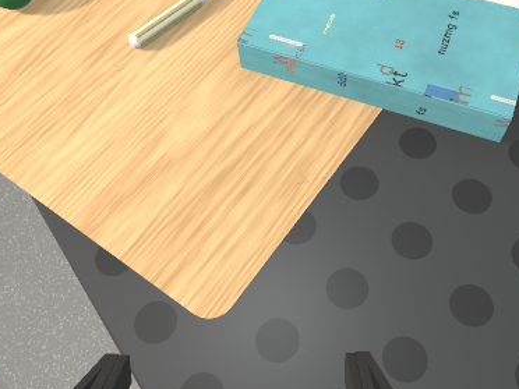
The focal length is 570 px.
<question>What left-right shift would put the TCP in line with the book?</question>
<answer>92 millimetres right</answer>
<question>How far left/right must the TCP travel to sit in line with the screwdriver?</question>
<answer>79 millimetres left</answer>
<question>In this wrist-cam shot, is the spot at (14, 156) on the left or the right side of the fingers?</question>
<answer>left</answer>
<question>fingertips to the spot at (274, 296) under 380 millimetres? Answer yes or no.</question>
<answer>yes</answer>
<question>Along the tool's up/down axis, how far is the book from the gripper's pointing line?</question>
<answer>65 millimetres up</answer>
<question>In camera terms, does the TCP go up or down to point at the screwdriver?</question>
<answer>up</answer>
